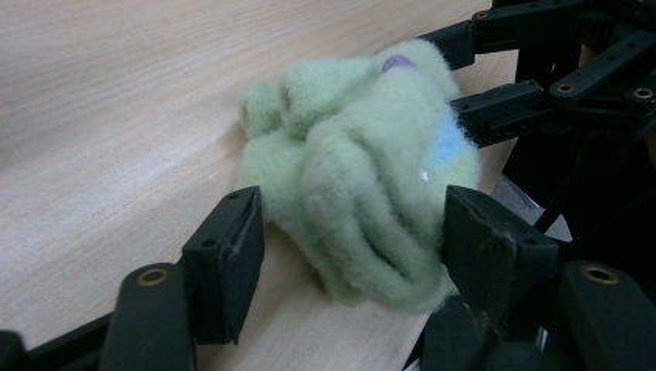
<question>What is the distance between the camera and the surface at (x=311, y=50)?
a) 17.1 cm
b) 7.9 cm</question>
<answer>a) 17.1 cm</answer>
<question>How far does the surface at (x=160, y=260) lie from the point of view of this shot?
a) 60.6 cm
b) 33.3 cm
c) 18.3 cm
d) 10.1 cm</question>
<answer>d) 10.1 cm</answer>
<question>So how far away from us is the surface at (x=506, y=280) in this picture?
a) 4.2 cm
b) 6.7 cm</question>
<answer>b) 6.7 cm</answer>
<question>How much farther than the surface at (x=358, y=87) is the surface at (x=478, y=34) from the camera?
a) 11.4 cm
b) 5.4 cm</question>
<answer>b) 5.4 cm</answer>
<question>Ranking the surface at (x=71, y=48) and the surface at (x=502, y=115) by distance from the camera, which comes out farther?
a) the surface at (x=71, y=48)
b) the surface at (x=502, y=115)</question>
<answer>b) the surface at (x=502, y=115)</answer>
